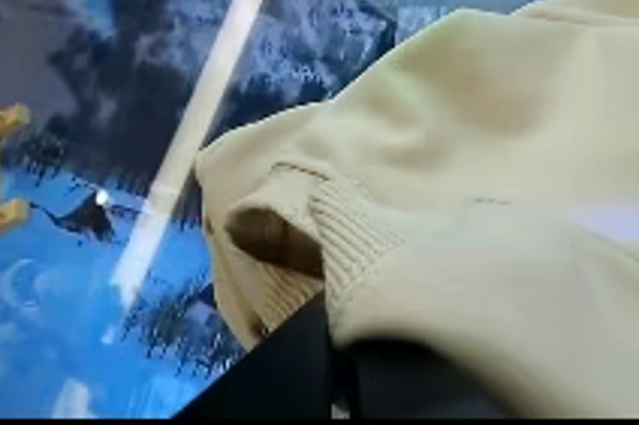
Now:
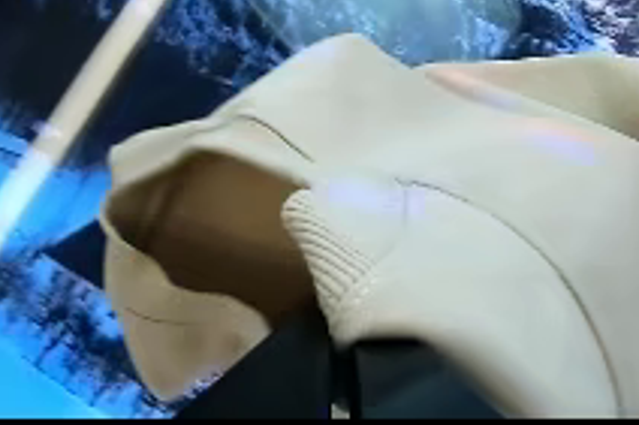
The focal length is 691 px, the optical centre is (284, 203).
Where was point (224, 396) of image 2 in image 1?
on the gripper
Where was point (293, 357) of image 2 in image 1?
on the gripper
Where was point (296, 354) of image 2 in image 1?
on the gripper
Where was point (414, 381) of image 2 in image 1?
on the gripper
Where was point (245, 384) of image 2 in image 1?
on the gripper
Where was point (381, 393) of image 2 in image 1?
on the gripper
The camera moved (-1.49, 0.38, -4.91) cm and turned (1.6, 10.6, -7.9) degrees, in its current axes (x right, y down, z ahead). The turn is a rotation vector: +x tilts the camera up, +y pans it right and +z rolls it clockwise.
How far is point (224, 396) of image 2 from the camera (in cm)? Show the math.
In image 1: it moves with the camera, so can't triangulate
Depth by eye: about 10.9 cm
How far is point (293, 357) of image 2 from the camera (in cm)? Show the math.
In image 1: it moves with the camera, so can't triangulate
Depth by eye: about 12.3 cm
